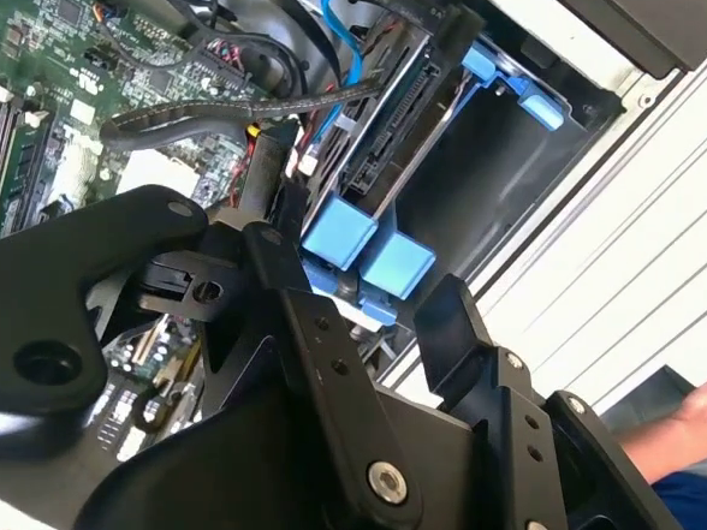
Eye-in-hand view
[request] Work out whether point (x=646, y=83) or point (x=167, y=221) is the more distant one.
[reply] Point (x=646, y=83).
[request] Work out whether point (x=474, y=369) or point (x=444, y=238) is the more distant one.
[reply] Point (x=444, y=238).
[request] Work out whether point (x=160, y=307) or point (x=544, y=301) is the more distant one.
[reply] Point (x=544, y=301).
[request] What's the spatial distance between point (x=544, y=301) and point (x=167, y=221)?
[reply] About 353 millimeters.
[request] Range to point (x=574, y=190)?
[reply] About 171 millimeters.
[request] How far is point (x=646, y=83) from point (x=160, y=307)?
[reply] About 158 millimeters.
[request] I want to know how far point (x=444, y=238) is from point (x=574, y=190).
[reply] About 78 millimeters.
